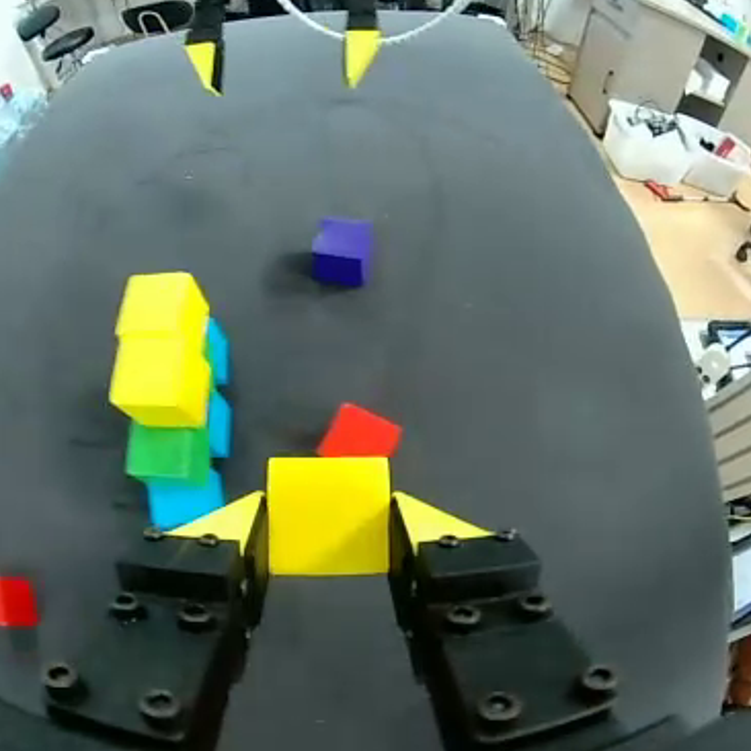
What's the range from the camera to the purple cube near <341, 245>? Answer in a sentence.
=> From the look of it, the purple cube near <341, 245> is 25.9 cm from the camera.
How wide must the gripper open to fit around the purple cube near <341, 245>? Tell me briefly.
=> The width of the purple cube near <341, 245> is 3.5 cm.
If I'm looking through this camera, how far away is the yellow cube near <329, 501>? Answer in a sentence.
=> The z-distance from the camera to the yellow cube near <329, 501> is 10.3 cm.
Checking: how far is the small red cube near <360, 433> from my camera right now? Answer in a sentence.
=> Along the camera's viewing axis, the small red cube near <360, 433> is 20.4 cm out.
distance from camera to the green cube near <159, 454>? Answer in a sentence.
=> The green cube near <159, 454> is at a depth of 17.3 cm.
